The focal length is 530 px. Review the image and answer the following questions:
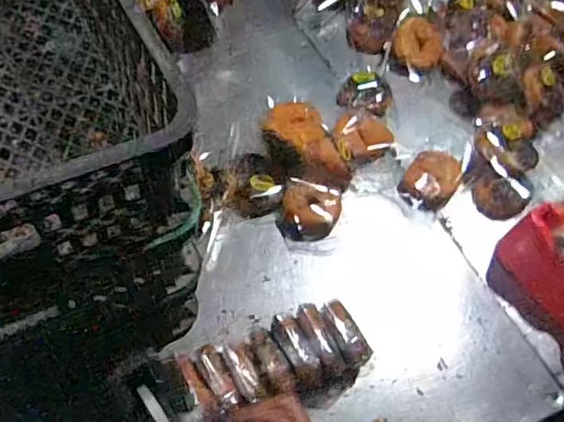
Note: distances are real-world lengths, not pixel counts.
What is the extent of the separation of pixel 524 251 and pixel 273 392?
468mm

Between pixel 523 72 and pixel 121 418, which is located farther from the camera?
pixel 523 72

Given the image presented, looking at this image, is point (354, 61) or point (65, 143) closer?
point (65, 143)

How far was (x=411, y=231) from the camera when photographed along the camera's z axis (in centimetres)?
87.1

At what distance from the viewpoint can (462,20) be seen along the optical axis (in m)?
1.123

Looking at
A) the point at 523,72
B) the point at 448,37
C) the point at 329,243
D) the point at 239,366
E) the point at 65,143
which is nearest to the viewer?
the point at 65,143

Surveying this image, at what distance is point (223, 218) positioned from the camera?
0.846 meters

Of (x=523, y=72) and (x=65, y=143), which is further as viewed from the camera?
(x=523, y=72)

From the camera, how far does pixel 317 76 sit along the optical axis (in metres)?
1.101

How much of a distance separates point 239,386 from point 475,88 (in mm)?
720

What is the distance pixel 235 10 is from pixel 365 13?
255 mm

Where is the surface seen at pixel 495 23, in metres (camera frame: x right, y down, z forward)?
(0.407, -0.353, 1.092)

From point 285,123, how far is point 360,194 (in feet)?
0.568

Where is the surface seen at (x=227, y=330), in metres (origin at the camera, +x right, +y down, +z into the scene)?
(-0.080, 0.174, 0.748)

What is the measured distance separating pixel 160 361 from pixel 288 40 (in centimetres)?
77.3

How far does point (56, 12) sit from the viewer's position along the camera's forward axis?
683 mm

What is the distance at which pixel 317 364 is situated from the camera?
2.117 feet

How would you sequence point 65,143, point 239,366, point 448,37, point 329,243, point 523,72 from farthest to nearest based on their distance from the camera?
point 448,37 > point 523,72 > point 329,243 > point 239,366 > point 65,143

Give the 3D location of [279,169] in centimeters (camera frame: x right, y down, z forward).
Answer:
(-0.6, -6.3, 86.1)

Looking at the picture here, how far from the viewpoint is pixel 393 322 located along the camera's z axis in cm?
77.5

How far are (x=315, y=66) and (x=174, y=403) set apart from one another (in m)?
0.753

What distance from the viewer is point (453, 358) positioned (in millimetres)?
754

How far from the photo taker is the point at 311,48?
113.1cm
